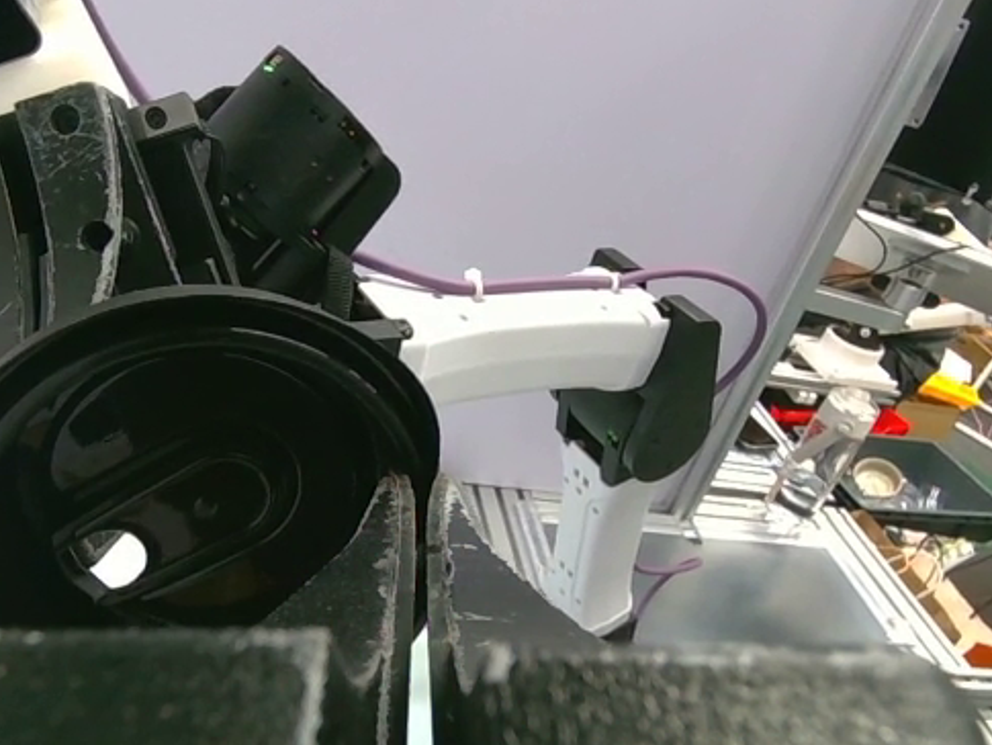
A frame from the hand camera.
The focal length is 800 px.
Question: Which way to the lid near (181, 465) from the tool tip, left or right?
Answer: left

